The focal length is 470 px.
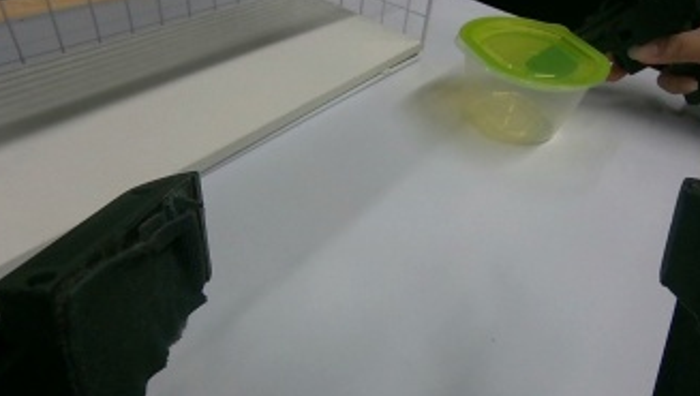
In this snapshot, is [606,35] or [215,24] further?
[215,24]

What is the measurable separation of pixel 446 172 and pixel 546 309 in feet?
0.358

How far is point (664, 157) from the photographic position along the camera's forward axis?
0.339 meters

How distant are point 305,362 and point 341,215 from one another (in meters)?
0.089

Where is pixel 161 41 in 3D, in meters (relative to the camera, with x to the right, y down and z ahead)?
(-0.142, -0.119, 0.361)

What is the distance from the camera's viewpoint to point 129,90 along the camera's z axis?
12.15 inches

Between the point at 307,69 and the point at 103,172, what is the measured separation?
0.162 metres

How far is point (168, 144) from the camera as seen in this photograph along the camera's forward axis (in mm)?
275

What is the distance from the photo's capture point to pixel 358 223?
0.263 m

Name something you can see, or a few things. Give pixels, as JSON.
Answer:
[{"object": "lime-green lid", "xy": [531, 63]}]

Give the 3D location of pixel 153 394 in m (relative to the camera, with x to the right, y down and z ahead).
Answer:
(-0.075, 0.075, 0.188)

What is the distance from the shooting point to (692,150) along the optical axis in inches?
13.74

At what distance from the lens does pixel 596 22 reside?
13.91 inches

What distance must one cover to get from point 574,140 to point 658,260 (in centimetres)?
11.8

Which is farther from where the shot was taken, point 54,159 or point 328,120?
point 328,120

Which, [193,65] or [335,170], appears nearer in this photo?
[335,170]

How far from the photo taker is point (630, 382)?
0.204m

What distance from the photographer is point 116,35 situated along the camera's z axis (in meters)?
0.360
